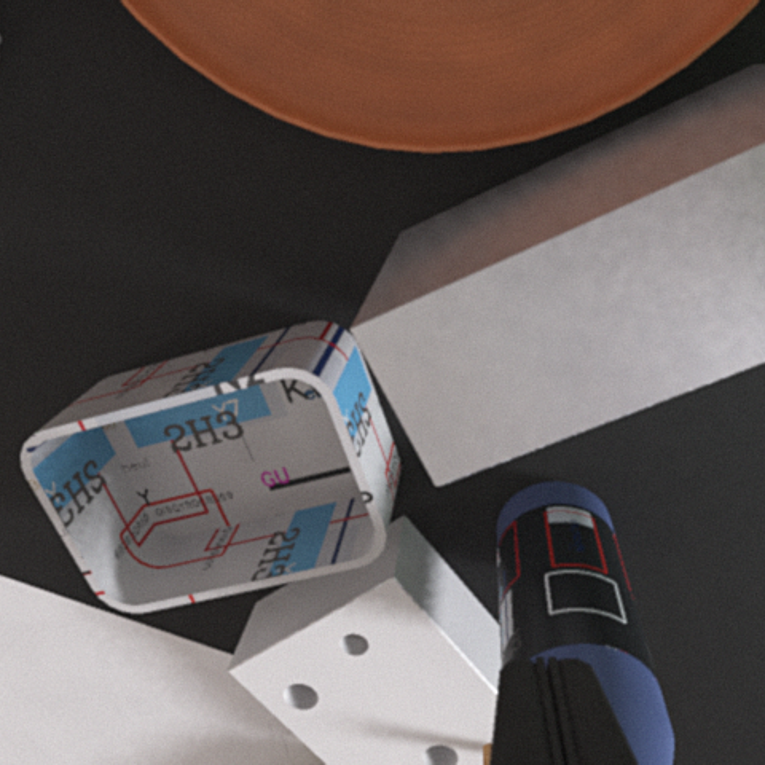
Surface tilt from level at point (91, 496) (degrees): 90
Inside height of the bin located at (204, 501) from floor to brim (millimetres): 40
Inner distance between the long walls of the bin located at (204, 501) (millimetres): 66
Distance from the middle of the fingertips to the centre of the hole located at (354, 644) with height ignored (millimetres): 104
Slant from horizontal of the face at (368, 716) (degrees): 0
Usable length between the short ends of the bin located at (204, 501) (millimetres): 99
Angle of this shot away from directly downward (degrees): 25
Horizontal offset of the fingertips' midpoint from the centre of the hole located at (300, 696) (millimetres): 138
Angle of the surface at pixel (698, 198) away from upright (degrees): 90
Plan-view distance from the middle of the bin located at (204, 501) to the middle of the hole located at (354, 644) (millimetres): 76
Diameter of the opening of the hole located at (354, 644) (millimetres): 10
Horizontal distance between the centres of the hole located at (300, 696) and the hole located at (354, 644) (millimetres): 34
